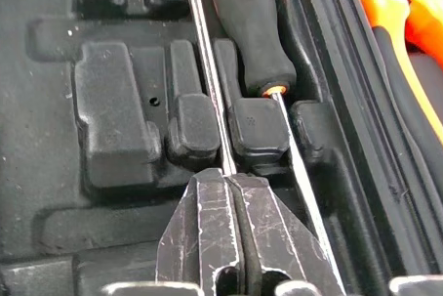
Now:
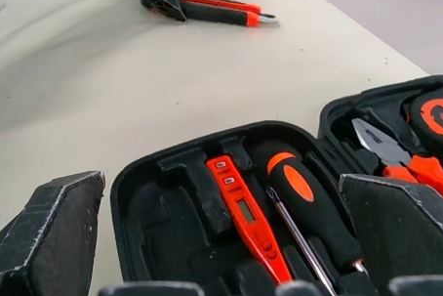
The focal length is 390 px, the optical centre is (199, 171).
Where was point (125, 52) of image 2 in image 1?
out of view
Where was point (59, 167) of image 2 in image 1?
out of view
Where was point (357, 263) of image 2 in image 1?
[275, 91]
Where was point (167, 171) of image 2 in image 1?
out of view
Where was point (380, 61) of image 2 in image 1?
out of view
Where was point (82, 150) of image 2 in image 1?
out of view
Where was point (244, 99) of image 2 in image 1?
out of view
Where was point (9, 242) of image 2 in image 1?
on the gripper
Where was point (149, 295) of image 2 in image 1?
on the gripper
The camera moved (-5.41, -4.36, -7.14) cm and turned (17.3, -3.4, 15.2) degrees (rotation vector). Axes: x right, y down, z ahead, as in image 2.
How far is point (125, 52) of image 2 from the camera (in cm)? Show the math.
Same point in image 1: out of view, so can't triangulate
Depth by eye: about 37.9 cm
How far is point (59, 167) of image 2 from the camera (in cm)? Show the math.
Same point in image 1: out of view, so can't triangulate
Depth by eye: about 28.3 cm
